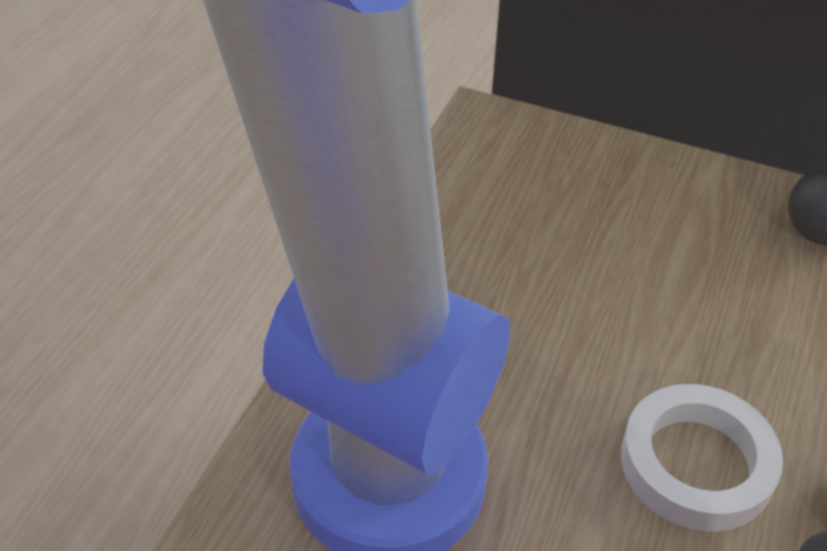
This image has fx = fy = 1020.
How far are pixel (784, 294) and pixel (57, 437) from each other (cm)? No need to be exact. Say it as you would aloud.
one hundred twenty-six centimetres
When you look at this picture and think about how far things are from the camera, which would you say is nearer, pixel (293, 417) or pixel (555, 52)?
pixel (293, 417)
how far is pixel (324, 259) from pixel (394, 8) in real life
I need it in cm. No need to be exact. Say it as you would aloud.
seventeen centimetres
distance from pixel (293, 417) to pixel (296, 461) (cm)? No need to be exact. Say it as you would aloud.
seven centimetres
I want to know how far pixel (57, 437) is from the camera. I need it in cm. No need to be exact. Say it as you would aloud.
one hundred seventy-one centimetres
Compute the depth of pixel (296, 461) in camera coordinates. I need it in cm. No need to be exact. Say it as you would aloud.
seventy-one centimetres
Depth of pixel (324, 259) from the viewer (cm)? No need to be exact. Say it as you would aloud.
forty-eight centimetres
